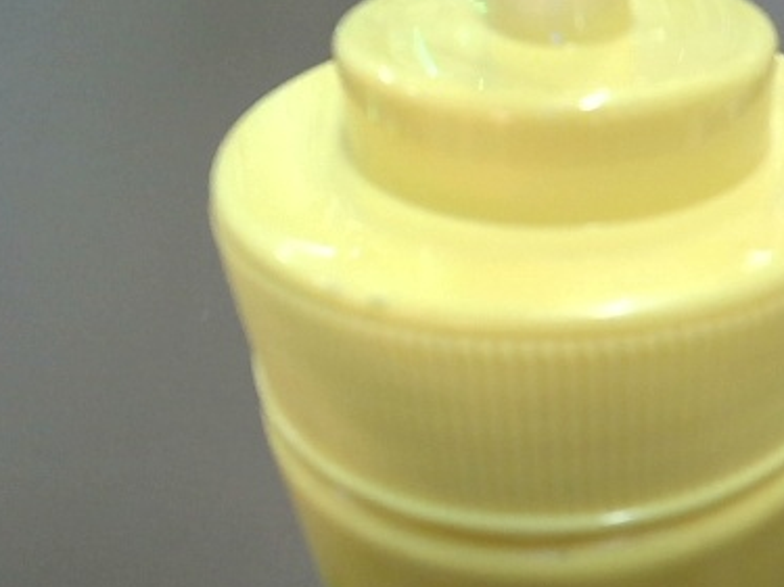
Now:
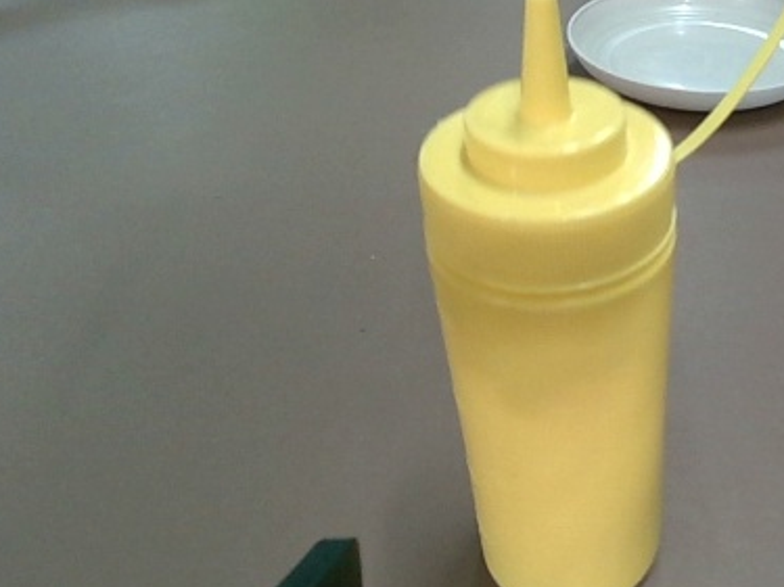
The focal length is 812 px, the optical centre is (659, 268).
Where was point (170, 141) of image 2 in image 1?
out of view
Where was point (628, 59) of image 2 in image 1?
hidden
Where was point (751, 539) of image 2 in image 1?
out of view
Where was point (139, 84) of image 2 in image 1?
out of view
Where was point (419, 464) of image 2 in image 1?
out of view
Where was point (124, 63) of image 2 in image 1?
out of view
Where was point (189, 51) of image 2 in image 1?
out of view
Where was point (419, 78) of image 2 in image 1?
hidden
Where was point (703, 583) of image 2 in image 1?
out of view
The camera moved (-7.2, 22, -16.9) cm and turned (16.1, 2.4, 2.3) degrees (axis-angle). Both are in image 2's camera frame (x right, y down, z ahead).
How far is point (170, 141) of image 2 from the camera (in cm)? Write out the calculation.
In image 1: out of view, so can't triangulate
Depth by eye: about 50.1 cm
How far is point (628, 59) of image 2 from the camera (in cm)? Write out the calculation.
In image 1: hidden, so can't triangulate
Depth by eye: about 59.8 cm
